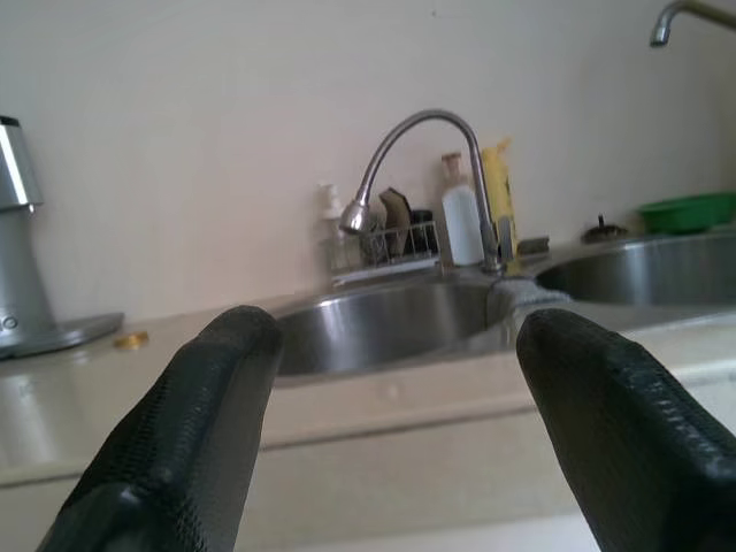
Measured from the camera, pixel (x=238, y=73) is 82.5cm away.
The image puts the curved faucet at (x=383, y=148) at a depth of 62.1cm.
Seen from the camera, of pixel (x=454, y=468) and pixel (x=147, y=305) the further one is pixel (x=147, y=305).
